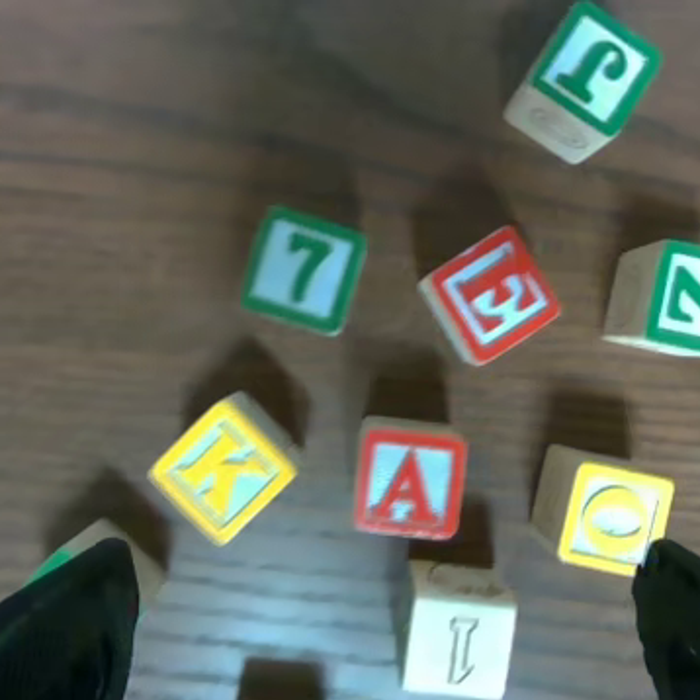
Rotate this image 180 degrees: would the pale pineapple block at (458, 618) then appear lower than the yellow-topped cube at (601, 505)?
no
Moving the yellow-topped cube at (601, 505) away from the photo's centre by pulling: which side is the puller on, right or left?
right
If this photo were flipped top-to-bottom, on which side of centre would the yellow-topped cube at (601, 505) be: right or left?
right
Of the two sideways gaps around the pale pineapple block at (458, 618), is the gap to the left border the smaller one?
no
